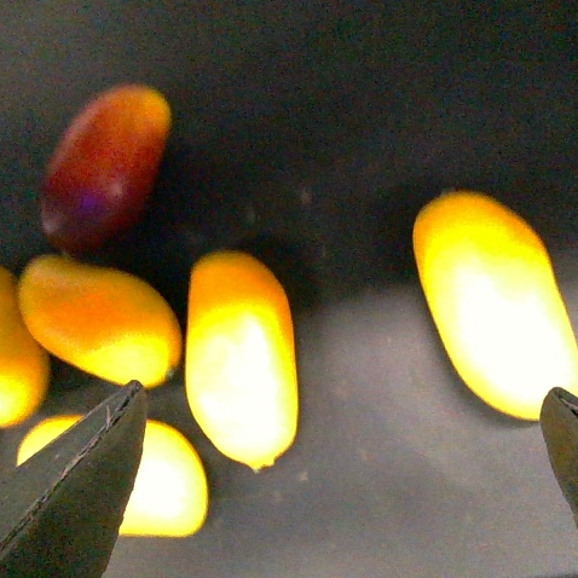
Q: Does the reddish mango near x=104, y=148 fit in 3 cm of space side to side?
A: no
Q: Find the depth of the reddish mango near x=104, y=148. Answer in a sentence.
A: From where the picture was taken, the reddish mango near x=104, y=148 is about 0.299 m away.
